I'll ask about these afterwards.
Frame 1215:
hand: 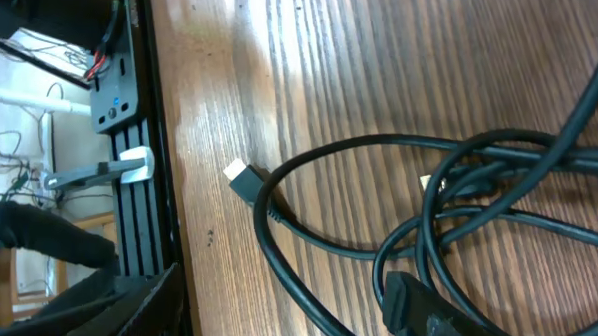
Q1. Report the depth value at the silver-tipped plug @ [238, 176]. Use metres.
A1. About 0.219m

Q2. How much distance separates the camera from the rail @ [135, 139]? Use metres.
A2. About 0.264m

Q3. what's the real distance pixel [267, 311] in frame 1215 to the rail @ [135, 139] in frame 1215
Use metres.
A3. About 0.173m

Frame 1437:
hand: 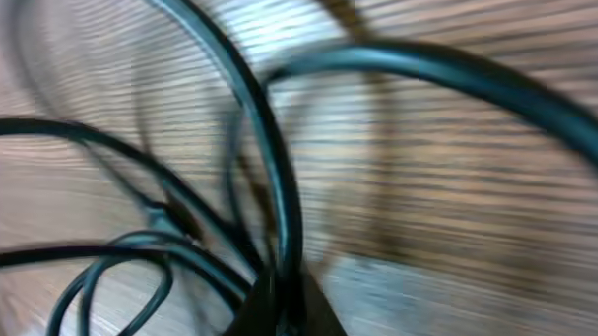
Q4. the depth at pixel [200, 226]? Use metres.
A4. About 0.140m

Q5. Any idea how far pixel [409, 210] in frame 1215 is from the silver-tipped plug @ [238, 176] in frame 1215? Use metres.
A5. About 0.110m

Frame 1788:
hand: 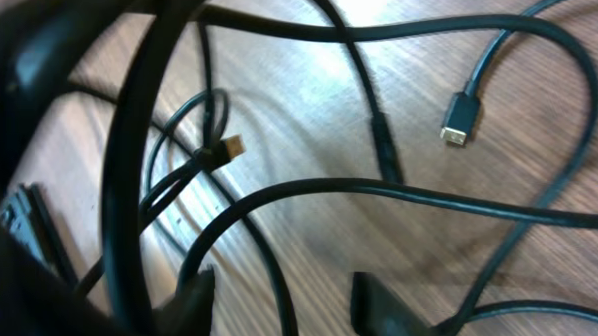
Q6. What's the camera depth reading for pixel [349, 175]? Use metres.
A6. About 0.214m

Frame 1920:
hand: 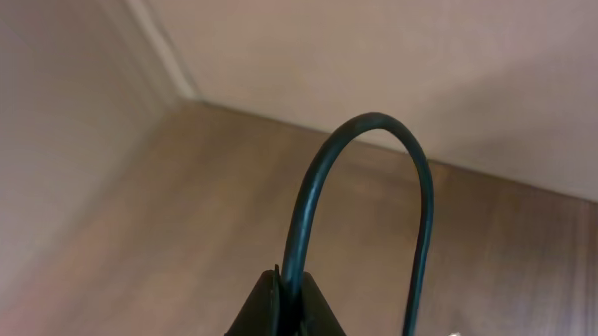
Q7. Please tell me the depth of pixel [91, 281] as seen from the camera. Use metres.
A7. About 0.365m

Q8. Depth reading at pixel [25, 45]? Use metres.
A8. About 0.301m

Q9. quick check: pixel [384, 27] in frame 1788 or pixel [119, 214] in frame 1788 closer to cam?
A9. Pixel [119, 214] in frame 1788

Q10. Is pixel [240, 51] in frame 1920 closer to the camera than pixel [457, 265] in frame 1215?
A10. No

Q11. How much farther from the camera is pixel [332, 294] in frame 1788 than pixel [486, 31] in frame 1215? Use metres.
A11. 0.052m

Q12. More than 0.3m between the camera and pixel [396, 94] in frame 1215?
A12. No

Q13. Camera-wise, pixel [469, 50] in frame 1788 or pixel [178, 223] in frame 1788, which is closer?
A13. Pixel [469, 50] in frame 1788

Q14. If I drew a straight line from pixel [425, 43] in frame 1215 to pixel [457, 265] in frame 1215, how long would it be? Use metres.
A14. About 0.116m

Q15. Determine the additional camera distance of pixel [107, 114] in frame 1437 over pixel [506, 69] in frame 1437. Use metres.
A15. About 0.085m

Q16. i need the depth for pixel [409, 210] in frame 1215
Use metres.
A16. About 0.175m

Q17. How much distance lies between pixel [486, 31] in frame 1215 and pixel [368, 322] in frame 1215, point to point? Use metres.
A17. About 0.164m

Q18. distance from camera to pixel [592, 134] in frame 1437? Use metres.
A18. About 0.063m

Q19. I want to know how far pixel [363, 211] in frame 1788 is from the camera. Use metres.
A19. About 0.208m

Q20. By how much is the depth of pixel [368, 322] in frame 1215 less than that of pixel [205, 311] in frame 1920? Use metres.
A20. 0.137m

